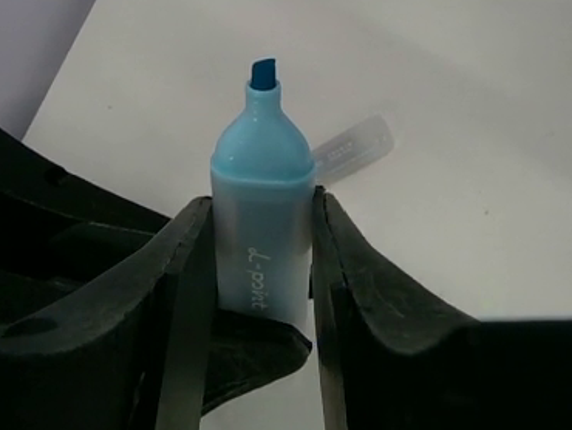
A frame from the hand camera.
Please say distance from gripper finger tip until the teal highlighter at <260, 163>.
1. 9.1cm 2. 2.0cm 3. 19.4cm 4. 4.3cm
2

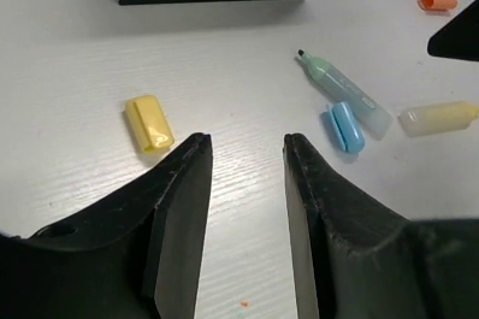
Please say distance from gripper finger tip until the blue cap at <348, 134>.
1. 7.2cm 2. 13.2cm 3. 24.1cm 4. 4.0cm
3

